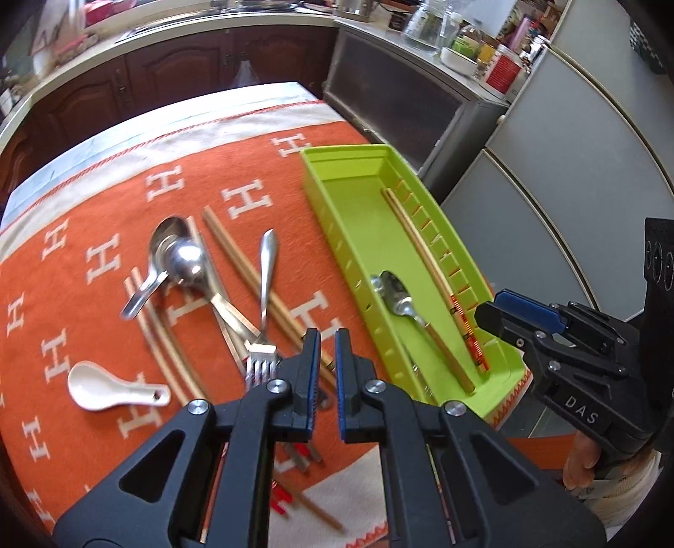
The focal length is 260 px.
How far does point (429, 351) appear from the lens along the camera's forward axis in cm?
22.1

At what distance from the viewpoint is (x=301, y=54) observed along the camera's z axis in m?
0.73

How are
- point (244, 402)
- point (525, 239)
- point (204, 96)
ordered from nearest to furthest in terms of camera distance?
point (244, 402) → point (204, 96) → point (525, 239)

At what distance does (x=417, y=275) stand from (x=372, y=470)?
193 mm

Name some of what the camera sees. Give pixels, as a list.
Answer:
- orange cloth [105, 236]

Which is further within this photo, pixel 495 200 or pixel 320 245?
pixel 495 200

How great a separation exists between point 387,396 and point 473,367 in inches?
7.96

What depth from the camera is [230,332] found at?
191 mm

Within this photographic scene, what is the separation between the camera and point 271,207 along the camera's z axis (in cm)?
26.6

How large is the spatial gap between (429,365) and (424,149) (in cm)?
63.7

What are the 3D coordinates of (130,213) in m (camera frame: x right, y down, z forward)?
(-0.224, -0.057, 0.223)

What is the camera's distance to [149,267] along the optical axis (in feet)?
0.64

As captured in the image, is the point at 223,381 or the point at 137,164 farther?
the point at 137,164

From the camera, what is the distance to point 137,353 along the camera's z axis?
0.542 ft

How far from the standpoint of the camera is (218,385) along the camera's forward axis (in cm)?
17.3

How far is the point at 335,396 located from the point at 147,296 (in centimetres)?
16.7

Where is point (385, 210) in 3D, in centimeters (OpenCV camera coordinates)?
(6.5, -6.4, 29.6)

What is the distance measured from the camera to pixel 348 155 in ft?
0.92
